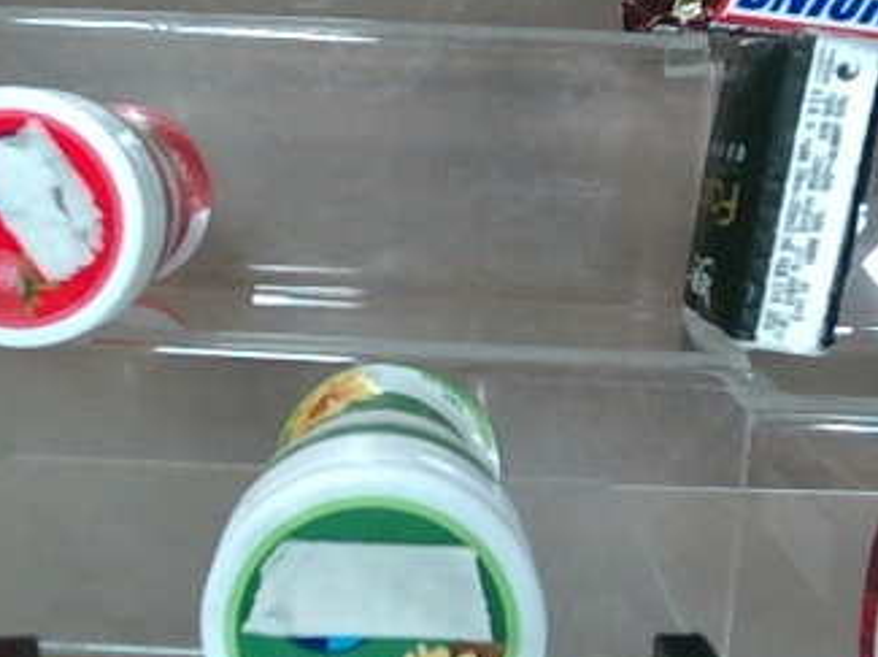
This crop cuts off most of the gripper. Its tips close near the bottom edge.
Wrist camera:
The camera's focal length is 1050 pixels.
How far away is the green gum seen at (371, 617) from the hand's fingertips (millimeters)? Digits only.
8
